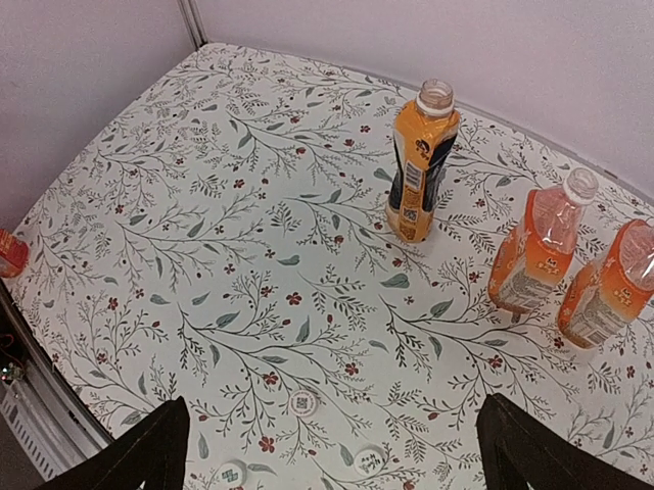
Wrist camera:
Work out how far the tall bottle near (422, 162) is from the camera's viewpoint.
I'd estimate 11 inches.
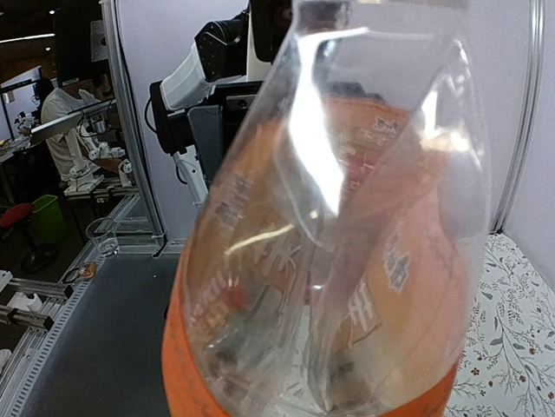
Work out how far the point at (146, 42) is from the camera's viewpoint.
I'd estimate 21 inches.
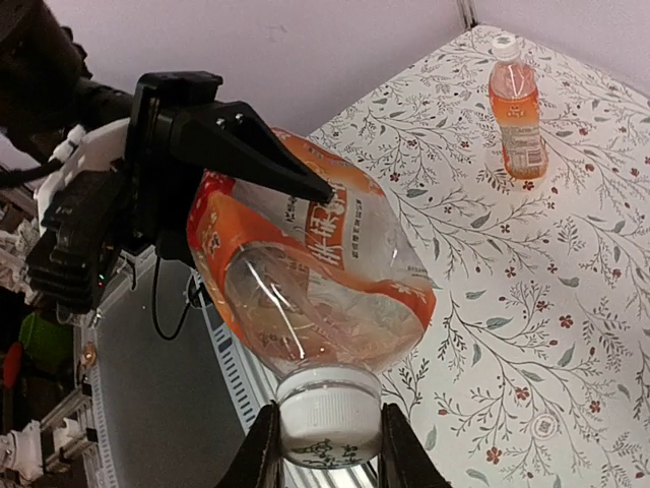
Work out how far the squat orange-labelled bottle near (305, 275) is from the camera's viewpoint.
I'd estimate 5 inches.
